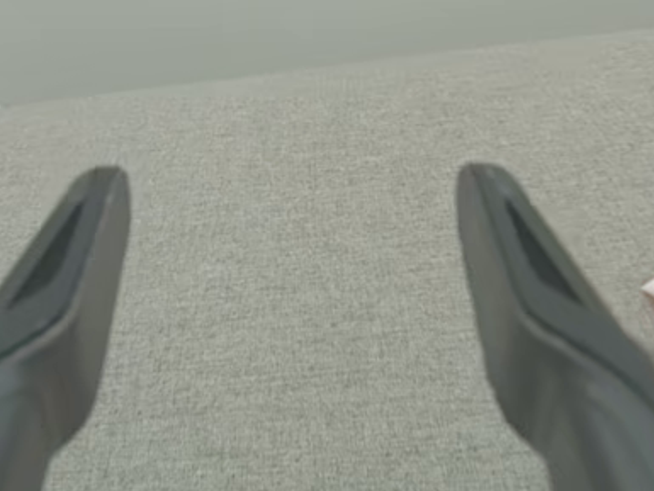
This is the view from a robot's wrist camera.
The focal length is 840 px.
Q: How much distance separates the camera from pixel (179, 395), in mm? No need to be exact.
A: In camera coordinates, pixel (179, 395) has a depth of 278 mm.
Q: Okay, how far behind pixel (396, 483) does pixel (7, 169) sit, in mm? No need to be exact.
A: The front-to-back separation from pixel (396, 483) back to pixel (7, 169) is 167 mm.
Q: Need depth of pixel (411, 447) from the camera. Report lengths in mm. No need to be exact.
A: The distance from the camera to pixel (411, 447) comes out to 254 mm.
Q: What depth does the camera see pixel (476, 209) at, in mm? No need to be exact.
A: Pixel (476, 209) lies at roughly 103 mm from the camera.
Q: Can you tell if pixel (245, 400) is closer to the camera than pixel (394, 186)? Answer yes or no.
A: Yes.
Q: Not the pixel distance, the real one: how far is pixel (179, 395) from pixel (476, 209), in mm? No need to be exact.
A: Pixel (179, 395) and pixel (476, 209) sit about 195 mm from each other.
